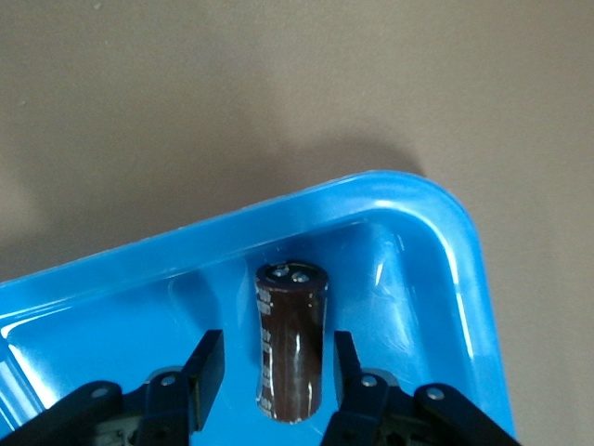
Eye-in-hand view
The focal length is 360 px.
Query: Check which of point (526, 64) and point (373, 365) is farther from the camera. Reply in plain English.
Result: I think point (373, 365).
Query: Range to point (432, 373)? Reply in plain English.
Result: Its depth is about 16.8 cm.
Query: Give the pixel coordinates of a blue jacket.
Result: I can't answer that: there isn't a blue jacket in the photo.
Query: Depth reading at the dark brown capacitor? Reply in plain English.
Result: That's 13.7 cm.
